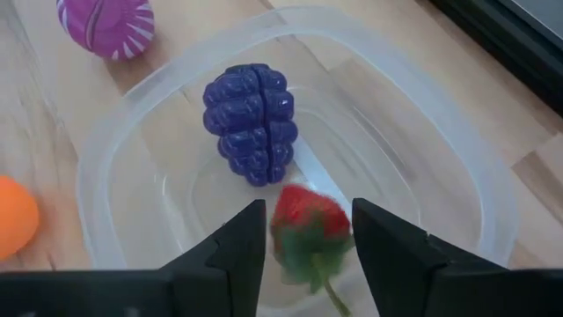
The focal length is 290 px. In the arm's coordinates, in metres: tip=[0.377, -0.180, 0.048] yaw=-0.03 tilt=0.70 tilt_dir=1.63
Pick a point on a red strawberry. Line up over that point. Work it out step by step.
Red strawberry: pixel (303, 231)
Going straight down, the gripper lands at: (310, 209)
Gap right in the picture ≈ -0.003 m
Gap up in the picture ≈ -0.009 m
Picture right, in the arm's axes = (cos(yaw), sin(yaw)) = (cos(-0.03), sin(-0.03)) = (1.000, -0.030)
Picture up, in the arm's axes = (-sin(yaw), cos(yaw)) = (0.030, 1.000)
Move = gap right · picture right + gap up · picture up = -0.003 · (1.000, -0.030) + (-0.009) · (0.030, 1.000) = (-0.003, -0.009) m
New position = tip + move = (0.377, -0.180) + (-0.003, -0.009) = (0.374, -0.189) m
Length of the move = √((-0.003)² + (-0.009)²) = 0.009 m
Lined up already (within 0.02 m)? 0.009 < 0.02, so yes
